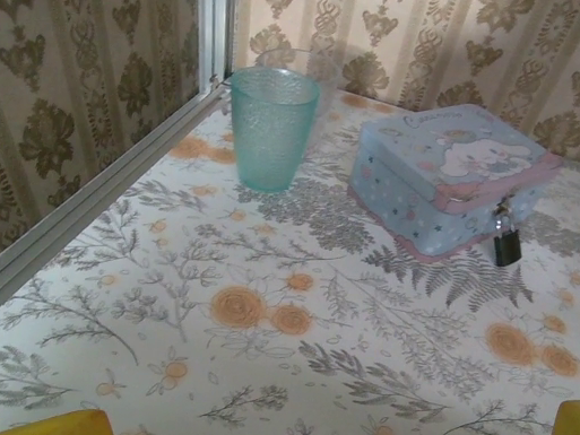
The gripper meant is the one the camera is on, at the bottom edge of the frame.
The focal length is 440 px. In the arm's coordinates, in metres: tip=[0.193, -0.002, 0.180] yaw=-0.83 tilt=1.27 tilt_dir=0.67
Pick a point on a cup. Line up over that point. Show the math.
Cup: at (273, 125)
Spot straight below the gripper: below the picture
Error right in the picture ≈ -0.026 m
Error up in the picture ≈ 0.305 m
Picture right, in the arm's axes = (cos(yaw), sin(yaw)) = (cos(-0.83), sin(-0.83)) = (0.675, -0.738)
Picture up, in the arm's axes = (-sin(yaw), cos(yaw)) = (0.738, 0.675)
Move = error right × picture right + error up × picture up = -0.026 × (0.675, -0.738) + 0.305 × (0.738, 0.675) = (0.208, 0.225) m
New position = tip + move = (0.193, -0.002) + (0.208, 0.225) = (0.401, 0.223) m
Length of the move = √(0.208² + 0.225²) = 0.306 m
Already lined up (within 0.02 m)? 0.306 ≥ 0.02, so no
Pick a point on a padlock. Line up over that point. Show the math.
Padlock: at (508, 242)
Spot straight below the gripper: below the picture
Error right in the picture ≈ 0.204 m
Error up in the picture ≈ 0.269 m
Picture right, in the arm's axes = (cos(yaw), sin(yaw)) = (cos(-0.83), sin(-0.83)) = (0.675, -0.738)
Picture up, in the arm's axes = (-sin(yaw), cos(yaw)) = (0.738, 0.675)
Move = error right × picture right + error up × picture up = 0.204 × (0.675, -0.738) + 0.269 × (0.738, 0.675) = (0.336, 0.031) m
New position = tip + move = (0.193, -0.002) + (0.336, 0.031) = (0.529, 0.029) m
Length of the move = √(0.336² + 0.031²) = 0.337 m
Already lined up (within 0.02 m)? 0.337 ≥ 0.02, so no
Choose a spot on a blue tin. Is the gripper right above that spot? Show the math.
Blue tin: at (444, 165)
Spot straight below the gripper: below the picture
Error right in the picture ≈ 0.125 m
Error up in the picture ≈ 0.294 m
Picture right, in the arm's axes = (cos(yaw), sin(yaw)) = (cos(-0.83), sin(-0.83)) = (0.675, -0.738)
Picture up, in the arm's axes = (-sin(yaw), cos(yaw)) = (0.738, 0.675)
Move = error right × picture right + error up × picture up = 0.125 × (0.675, -0.738) + 0.294 × (0.738, 0.675) = (0.301, 0.106) m
New position = tip + move = (0.193, -0.002) + (0.301, 0.106) = (0.494, 0.104) m
Length of the move = √(0.301² + 0.106²) = 0.319 m
Lined up (within 0.02 m)? 0.319 ≥ 0.02, so no
